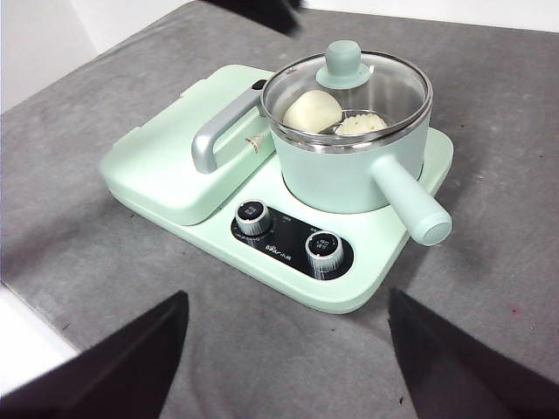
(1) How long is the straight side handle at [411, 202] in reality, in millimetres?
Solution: 88 millimetres
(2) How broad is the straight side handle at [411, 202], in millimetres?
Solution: 28 millimetres
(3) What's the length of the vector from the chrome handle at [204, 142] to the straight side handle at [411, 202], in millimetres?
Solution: 214 millimetres
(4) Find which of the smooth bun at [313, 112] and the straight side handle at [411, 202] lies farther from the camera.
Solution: The smooth bun
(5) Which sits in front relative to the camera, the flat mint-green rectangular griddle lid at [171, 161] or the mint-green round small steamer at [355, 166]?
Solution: The mint-green round small steamer
